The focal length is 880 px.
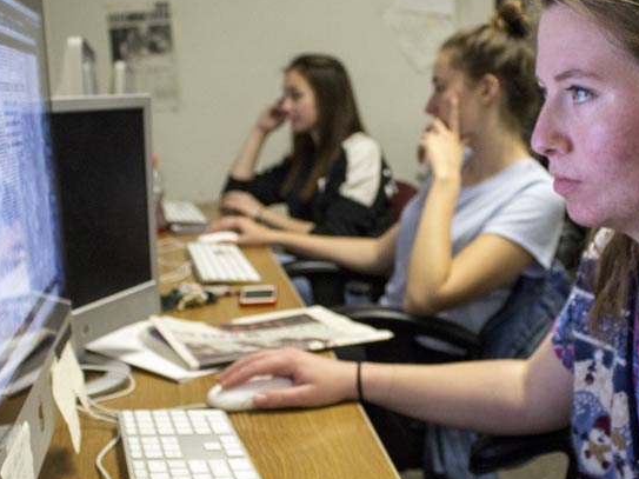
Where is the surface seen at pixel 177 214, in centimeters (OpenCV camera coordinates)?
(-45, -8, 285)

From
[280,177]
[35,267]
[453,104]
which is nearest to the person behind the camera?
[35,267]

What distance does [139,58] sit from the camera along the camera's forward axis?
3.59m

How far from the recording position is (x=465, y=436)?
1530 millimetres

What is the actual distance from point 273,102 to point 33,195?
106 inches

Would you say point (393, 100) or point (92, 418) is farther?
point (393, 100)

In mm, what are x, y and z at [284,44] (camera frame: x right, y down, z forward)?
(-142, -797, 3628)

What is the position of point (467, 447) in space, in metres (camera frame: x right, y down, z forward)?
(0.26, 0.37, 1.53)

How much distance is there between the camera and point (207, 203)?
354cm

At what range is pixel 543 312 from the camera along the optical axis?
1.65 metres

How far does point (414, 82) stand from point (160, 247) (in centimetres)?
172

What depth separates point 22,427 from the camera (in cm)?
72

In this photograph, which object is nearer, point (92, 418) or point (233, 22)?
point (92, 418)

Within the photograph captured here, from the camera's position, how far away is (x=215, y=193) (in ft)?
12.1

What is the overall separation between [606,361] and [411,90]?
2.82 m

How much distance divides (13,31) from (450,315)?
1155 mm

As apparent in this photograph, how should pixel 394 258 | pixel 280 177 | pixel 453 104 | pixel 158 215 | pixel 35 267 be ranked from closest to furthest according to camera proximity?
pixel 35 267 → pixel 453 104 → pixel 394 258 → pixel 158 215 → pixel 280 177

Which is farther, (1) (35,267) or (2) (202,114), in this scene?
(2) (202,114)

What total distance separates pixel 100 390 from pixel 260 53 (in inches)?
104

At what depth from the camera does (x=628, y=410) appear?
37.2 inches

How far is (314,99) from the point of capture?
3221 millimetres

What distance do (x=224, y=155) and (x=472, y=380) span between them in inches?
103

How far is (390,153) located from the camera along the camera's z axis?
374 centimetres
